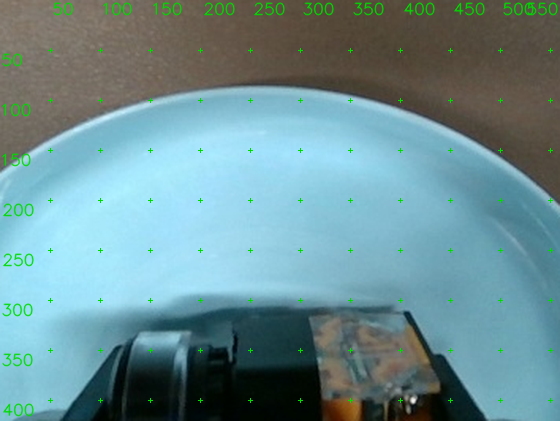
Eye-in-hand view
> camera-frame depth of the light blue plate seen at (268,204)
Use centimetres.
14.0 cm
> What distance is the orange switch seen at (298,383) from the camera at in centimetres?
12.3 cm
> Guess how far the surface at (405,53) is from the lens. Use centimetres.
13.9 cm
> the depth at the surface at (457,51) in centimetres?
13.9 cm
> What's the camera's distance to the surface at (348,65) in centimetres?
14.1 cm
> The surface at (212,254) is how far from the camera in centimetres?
14.5 cm
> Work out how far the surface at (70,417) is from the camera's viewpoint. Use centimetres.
12.8 cm
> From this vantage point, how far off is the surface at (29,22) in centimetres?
14.3 cm
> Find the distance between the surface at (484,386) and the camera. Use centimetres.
15.2 cm
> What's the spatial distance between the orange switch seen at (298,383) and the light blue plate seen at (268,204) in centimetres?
4.0 cm
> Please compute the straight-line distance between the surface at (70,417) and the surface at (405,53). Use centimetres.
10.6 cm
